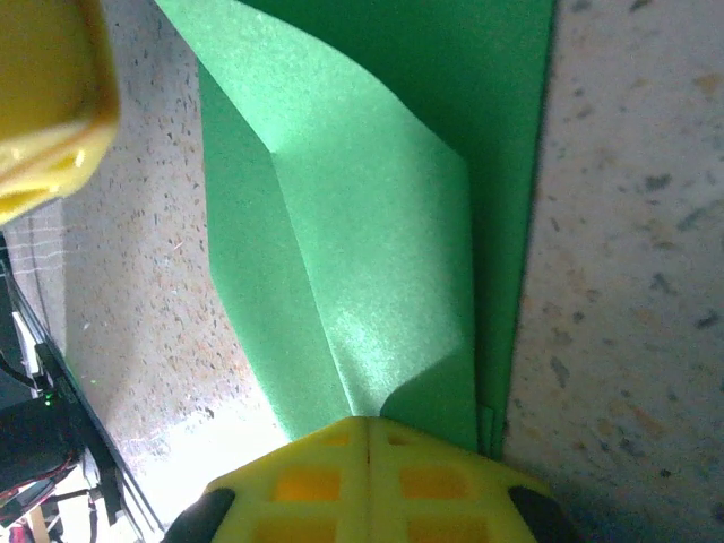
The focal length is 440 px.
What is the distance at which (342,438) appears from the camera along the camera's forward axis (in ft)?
0.262

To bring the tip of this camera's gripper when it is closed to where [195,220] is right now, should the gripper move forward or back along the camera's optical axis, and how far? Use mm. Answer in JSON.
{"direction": "forward", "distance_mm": 43}

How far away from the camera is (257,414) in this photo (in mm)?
134

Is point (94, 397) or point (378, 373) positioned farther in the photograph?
point (94, 397)

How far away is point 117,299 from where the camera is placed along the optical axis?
0.719ft

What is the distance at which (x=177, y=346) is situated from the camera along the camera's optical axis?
17.1 centimetres

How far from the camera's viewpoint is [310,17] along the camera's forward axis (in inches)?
3.04

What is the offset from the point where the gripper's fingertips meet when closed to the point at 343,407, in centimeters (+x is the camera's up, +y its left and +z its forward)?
(0.5, 0.6, 0.8)

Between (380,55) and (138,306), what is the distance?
169 millimetres

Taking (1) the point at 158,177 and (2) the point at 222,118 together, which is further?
(1) the point at 158,177

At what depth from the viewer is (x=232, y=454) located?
15.5 centimetres

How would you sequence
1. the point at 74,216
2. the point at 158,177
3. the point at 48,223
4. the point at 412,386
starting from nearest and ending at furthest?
the point at 412,386 < the point at 158,177 < the point at 74,216 < the point at 48,223

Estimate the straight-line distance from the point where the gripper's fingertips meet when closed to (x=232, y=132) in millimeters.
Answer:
79

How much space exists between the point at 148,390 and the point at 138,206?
0.094 m

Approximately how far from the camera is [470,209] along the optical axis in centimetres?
6.6

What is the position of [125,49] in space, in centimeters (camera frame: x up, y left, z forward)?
(7.7, 8.1, 14.8)

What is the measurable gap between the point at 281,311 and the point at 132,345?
14.4cm

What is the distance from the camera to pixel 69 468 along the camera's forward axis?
1.213 feet

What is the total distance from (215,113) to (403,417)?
8.7 centimetres

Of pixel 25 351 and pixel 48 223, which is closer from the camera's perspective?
pixel 48 223

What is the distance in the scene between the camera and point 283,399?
0.118 m

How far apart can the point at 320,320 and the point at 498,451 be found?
0.045 metres

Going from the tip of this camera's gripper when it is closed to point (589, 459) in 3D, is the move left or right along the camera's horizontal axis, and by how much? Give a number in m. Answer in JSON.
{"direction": "right", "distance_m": 0.031}

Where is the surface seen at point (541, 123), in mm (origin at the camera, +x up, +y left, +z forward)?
(20, -23, 57)

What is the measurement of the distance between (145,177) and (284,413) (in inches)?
3.96

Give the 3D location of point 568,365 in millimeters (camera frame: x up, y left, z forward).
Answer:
(-13, -29, 62)

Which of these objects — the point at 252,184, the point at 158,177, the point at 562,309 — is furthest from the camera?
the point at 158,177
